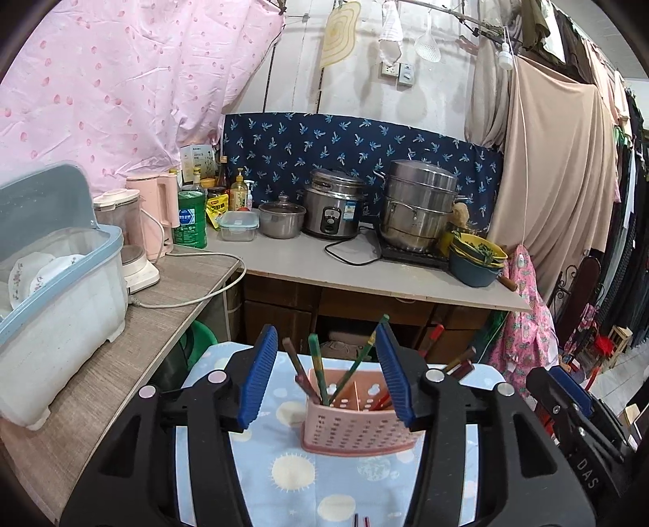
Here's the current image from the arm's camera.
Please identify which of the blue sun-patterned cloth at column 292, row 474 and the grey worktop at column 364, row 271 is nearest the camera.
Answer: blue sun-patterned cloth
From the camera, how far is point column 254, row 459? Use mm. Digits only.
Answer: 268
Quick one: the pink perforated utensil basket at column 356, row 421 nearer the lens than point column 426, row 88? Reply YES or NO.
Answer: YES
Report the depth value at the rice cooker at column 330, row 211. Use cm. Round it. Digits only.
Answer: 93
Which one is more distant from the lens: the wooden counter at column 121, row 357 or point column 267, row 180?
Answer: point column 267, row 180
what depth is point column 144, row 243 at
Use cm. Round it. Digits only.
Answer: 53
